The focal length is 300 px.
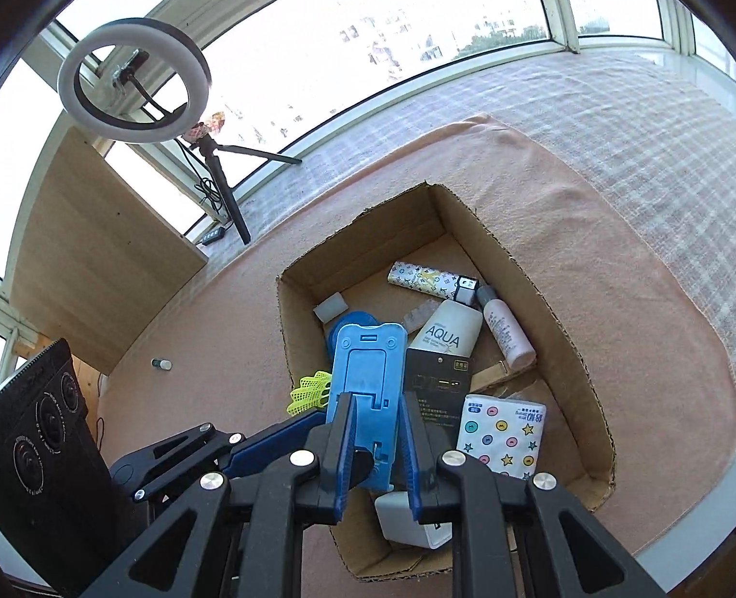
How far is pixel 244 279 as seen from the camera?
0.408 metres

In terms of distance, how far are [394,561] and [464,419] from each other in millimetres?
109

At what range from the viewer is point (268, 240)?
1.398ft

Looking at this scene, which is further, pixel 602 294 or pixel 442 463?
pixel 602 294

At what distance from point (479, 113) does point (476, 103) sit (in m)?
0.061

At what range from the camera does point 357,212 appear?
1.177 feet

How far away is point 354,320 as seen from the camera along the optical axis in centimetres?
25.5

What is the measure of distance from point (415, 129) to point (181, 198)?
1.568 ft

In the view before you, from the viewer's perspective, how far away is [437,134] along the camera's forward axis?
0.369 m

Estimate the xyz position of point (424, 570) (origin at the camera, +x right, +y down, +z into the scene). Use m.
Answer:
(0.030, 0.144, 0.108)

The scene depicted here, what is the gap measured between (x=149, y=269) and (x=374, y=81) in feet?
1.940

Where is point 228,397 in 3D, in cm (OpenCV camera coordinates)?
(-17.0, 11.6, 31.9)

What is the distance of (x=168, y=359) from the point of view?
0.433m

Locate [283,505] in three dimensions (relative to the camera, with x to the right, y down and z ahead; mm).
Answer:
(-20, 47, 55)

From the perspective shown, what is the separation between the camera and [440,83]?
1.539ft

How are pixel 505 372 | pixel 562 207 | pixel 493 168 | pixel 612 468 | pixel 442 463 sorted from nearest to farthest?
pixel 442 463, pixel 612 468, pixel 505 372, pixel 562 207, pixel 493 168

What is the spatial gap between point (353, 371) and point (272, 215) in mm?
404

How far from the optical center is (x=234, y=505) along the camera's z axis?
2.24 inches

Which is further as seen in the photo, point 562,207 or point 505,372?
point 562,207

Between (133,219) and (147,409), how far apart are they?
13.57 inches

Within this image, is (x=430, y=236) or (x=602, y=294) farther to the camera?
(x=430, y=236)

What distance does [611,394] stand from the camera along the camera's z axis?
0.503 ft

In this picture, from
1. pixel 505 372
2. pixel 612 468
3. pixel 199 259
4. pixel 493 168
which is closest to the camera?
pixel 612 468
